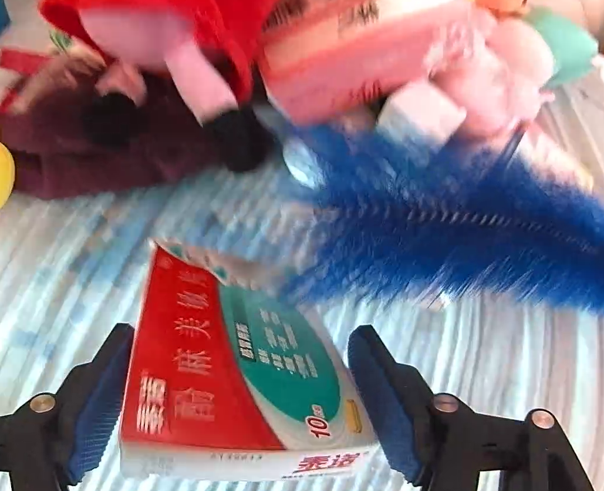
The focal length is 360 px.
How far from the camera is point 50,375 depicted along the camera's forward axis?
0.488ft

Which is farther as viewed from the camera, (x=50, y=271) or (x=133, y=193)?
(x=133, y=193)

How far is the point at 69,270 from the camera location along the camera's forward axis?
0.179 meters

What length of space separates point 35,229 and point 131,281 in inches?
3.40

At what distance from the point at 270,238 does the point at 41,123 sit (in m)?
0.152

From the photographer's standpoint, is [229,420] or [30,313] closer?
[229,420]

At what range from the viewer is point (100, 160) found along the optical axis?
7.17 inches

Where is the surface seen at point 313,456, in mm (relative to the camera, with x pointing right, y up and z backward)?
(5, -53, -80)

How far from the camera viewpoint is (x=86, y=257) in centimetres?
18.4

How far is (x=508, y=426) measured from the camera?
70 mm

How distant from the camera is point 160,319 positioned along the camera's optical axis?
3.84 inches

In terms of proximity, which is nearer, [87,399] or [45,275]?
[87,399]

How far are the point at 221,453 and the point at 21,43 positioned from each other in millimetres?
527

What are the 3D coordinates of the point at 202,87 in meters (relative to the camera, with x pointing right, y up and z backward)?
(-0.044, 0.072, -0.150)

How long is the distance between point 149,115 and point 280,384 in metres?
0.157

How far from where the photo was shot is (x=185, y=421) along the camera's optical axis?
0.072 m

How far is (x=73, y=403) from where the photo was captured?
0.212ft
